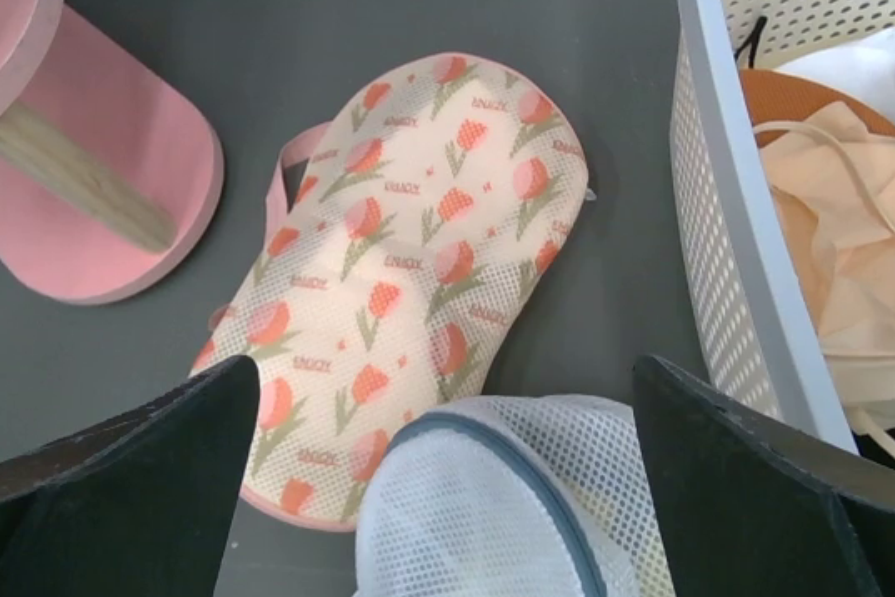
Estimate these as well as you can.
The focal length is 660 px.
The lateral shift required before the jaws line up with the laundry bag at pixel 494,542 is 2.0 centimetres right.
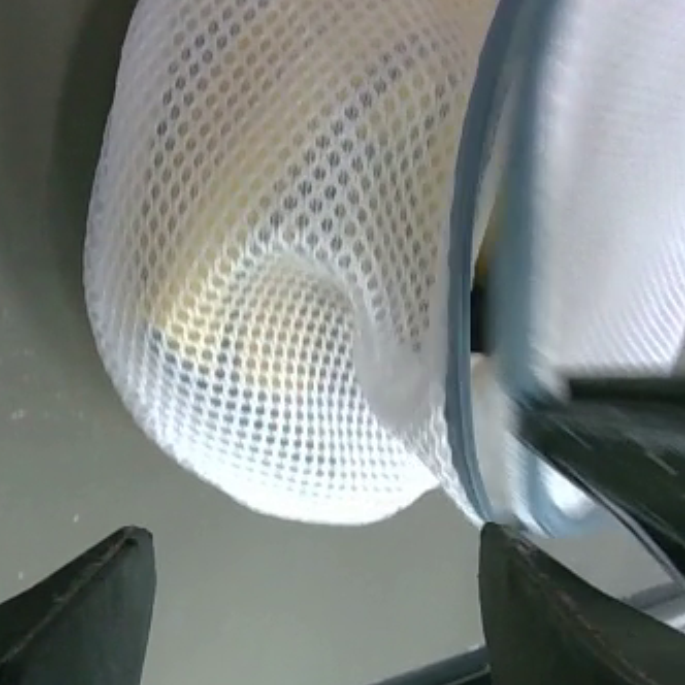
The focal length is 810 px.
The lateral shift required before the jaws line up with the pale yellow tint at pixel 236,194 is 1.6 centimetres left.
